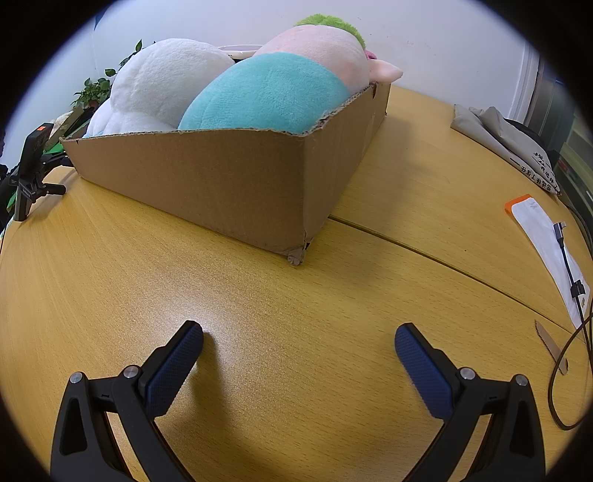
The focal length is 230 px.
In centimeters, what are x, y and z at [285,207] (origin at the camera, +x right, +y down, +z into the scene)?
(-0.6, -2.3, 10.7)

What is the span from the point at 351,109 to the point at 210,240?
126 mm

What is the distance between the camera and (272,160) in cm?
8.7

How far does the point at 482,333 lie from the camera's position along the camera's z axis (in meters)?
0.107

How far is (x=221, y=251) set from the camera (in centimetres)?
14.7

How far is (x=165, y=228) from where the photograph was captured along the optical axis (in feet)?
0.528

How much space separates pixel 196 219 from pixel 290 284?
82mm

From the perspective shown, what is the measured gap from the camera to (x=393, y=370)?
10.1cm

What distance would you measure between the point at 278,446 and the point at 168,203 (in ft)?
0.564

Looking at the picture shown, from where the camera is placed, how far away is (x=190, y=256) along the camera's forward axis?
0.145 metres

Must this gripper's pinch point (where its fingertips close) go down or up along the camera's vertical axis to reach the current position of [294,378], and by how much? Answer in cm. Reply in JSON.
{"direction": "down", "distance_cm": 2.3}

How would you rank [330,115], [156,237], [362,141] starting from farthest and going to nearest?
[362,141] > [156,237] > [330,115]

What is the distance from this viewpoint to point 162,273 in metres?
0.136

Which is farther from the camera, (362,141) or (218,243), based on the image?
(362,141)

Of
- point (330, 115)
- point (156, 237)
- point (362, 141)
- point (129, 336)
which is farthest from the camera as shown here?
point (362, 141)

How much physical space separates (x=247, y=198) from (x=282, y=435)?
11.8cm

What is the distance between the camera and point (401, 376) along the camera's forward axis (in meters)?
0.099

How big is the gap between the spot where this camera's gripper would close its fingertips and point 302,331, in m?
0.014

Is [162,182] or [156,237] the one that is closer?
[162,182]

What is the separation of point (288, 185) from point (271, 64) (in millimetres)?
73

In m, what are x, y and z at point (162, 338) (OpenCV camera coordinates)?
(-0.079, 0.048, 0.110)

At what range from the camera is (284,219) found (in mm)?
114

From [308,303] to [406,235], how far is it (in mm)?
89

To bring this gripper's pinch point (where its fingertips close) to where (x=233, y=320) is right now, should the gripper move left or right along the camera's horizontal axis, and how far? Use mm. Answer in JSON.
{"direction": "left", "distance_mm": 37}

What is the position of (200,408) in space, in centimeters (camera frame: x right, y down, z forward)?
(-4.9, 7.7, 8.9)

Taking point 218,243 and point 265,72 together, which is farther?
point 218,243

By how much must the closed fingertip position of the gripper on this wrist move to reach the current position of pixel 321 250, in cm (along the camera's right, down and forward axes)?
(1.4, -4.0, 1.8)
